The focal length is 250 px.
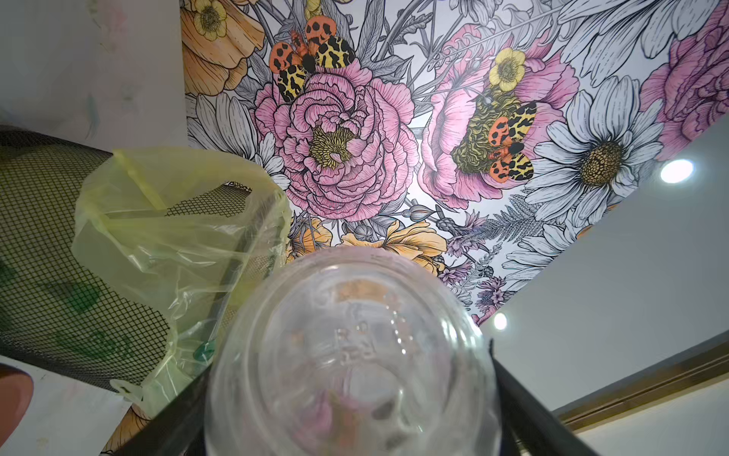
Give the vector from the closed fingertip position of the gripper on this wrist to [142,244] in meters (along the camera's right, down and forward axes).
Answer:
(-0.137, -0.036, 0.068)

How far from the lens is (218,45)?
1.465 ft

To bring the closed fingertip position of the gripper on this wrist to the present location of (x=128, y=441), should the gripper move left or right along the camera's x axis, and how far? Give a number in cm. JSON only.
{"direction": "left", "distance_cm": 5.3}

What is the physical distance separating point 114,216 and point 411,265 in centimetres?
18.6

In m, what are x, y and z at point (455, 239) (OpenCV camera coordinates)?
(0.261, 0.045, 0.673)

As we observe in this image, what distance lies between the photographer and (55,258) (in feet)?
0.589

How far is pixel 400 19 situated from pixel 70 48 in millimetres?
422

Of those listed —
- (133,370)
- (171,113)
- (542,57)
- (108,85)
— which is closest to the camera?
(133,370)

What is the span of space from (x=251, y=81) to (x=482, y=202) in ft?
1.798

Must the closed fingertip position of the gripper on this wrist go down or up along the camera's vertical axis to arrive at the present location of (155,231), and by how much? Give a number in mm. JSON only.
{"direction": "up", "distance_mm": 44}

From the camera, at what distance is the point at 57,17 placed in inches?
9.88

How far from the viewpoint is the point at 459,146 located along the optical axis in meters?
0.529

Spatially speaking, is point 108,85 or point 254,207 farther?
point 108,85

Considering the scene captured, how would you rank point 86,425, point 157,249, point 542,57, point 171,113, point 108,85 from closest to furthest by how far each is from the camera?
point 157,249
point 108,85
point 542,57
point 171,113
point 86,425

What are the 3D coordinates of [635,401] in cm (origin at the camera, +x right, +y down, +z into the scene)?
(141.1, 85.8, 129.4)

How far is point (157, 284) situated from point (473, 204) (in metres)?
0.606

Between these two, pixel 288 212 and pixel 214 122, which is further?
pixel 214 122

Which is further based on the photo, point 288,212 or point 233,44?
point 233,44

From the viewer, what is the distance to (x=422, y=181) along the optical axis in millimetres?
581

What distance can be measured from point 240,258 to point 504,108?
51.5 centimetres

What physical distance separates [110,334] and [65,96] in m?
0.269

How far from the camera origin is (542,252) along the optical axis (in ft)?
2.237

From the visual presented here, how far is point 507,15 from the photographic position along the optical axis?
1.318 feet

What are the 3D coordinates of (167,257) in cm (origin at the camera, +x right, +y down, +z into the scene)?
(-12.4, 2.2, 16.8)

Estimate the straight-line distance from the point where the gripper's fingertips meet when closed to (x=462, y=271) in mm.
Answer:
721

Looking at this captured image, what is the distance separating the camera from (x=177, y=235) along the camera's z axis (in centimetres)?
17.5

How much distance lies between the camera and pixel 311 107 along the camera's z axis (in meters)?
0.498
